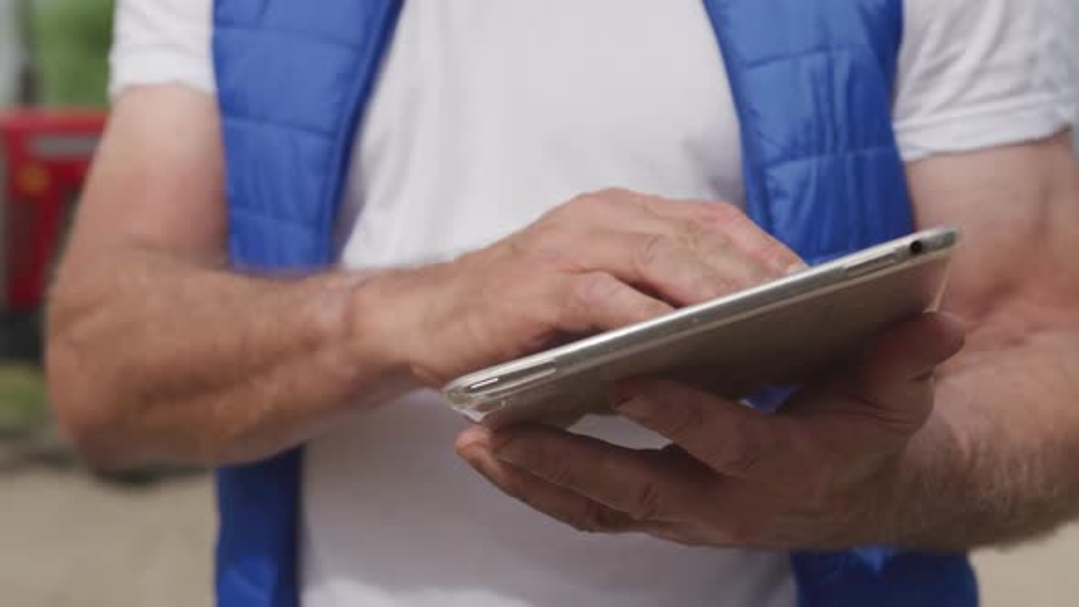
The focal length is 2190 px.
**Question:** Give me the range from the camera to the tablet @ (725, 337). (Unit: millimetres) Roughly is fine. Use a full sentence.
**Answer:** From the viewpoint of this photo, the tablet @ (725, 337) is 714 mm away.

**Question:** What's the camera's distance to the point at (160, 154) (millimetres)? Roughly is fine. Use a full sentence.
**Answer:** The picture puts the point at (160, 154) at a depth of 986 mm.

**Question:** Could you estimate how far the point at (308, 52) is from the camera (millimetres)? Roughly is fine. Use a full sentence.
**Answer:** The estimated depth of the point at (308, 52) from the camera is 961 mm.

